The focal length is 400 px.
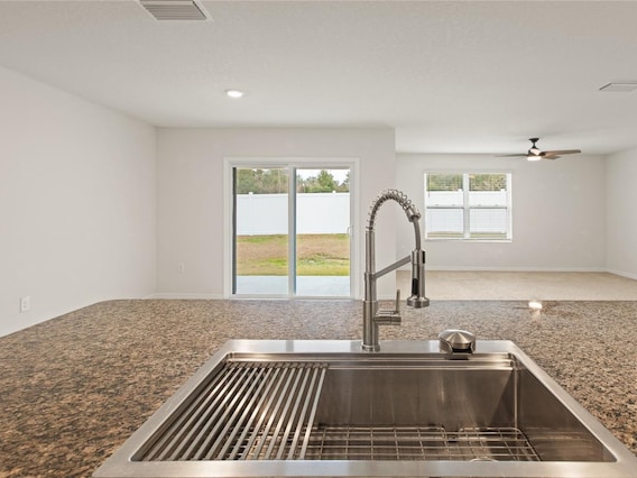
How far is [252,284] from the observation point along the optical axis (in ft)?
18.5

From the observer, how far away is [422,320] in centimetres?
133

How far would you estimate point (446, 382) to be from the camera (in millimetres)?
971

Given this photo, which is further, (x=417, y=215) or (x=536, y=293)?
(x=536, y=293)

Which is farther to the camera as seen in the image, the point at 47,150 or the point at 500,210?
the point at 500,210

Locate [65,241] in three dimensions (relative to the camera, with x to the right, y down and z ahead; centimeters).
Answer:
(-255, 3, 406)

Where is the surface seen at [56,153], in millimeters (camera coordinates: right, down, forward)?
(-2561, -840, 3939)

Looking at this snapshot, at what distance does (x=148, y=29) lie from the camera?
8.65 ft

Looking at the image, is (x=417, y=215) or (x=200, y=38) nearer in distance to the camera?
(x=417, y=215)

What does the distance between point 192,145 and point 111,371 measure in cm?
517

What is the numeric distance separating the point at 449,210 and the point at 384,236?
3.59 metres

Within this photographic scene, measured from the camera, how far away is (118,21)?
253 cm

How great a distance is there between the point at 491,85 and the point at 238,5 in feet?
8.22

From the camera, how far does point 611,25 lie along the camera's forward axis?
2500 mm

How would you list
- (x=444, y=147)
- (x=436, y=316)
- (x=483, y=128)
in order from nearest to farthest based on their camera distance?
(x=436, y=316), (x=483, y=128), (x=444, y=147)

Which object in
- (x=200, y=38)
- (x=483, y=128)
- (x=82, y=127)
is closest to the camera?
(x=200, y=38)

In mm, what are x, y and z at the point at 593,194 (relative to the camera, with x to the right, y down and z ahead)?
(5701, -917, 8232)

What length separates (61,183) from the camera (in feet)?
13.1

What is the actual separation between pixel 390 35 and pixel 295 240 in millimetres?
3301

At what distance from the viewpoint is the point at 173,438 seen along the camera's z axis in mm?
652

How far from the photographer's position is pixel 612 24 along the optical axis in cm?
248

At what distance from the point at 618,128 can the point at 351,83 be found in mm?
4356

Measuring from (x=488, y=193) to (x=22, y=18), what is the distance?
319 inches
